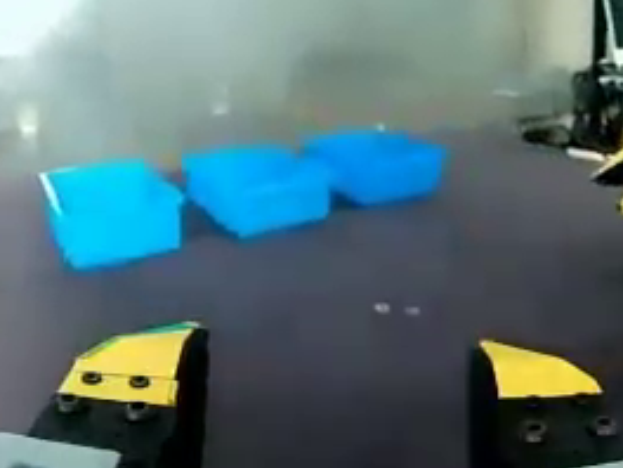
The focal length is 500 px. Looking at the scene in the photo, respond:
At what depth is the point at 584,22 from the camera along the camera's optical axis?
120.1cm

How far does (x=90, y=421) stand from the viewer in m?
0.08

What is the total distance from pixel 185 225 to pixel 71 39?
328mm

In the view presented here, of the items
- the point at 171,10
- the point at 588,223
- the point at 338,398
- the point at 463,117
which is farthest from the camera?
the point at 463,117

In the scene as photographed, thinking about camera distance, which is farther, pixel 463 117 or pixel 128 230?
pixel 463 117

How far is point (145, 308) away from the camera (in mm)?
386

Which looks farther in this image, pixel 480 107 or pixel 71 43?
pixel 480 107

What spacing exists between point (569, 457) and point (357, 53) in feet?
2.86

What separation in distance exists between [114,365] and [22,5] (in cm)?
67.6

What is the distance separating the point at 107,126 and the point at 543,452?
728mm

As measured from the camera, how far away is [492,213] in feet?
1.88

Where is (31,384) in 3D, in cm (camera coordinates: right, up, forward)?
(-18.0, -10.6, 28.1)

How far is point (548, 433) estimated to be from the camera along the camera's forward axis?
3.03 inches

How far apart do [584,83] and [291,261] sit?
687 mm

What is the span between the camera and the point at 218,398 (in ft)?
0.94

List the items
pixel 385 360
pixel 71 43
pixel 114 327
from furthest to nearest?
pixel 71 43
pixel 114 327
pixel 385 360

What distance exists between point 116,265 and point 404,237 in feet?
0.96

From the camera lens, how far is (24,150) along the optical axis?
63.6 centimetres

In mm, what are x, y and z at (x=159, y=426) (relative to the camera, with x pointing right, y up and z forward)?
(-26, -35, 81)

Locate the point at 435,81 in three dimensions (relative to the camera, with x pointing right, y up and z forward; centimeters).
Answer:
(25.5, 30.9, 97.6)

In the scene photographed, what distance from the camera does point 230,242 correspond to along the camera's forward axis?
0.52 metres

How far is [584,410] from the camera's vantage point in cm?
8.1

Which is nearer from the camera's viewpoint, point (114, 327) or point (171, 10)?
point (114, 327)
